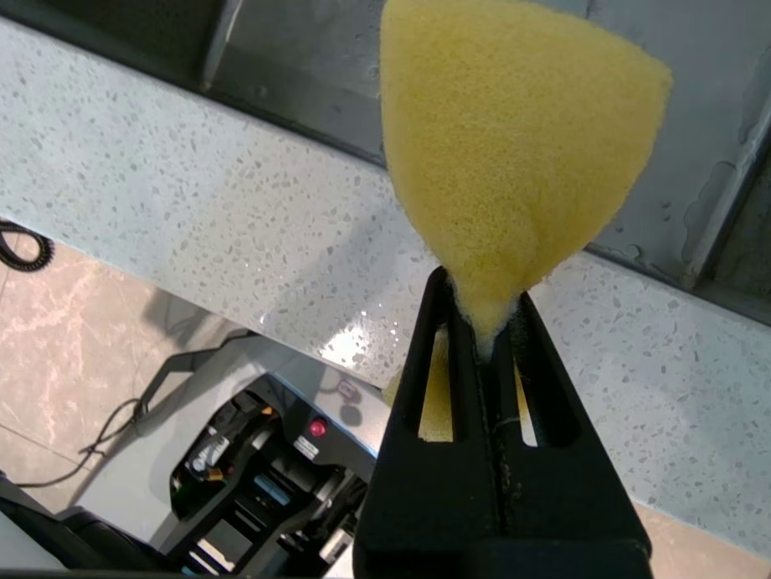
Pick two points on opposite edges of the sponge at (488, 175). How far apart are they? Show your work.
True span: about 5.1 cm
Edge pixels: (390, 175), (637, 175)
Span in the image = 637 - 390 = 247 px
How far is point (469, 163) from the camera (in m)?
0.10
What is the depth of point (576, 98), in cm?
10.3
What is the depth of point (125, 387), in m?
1.30
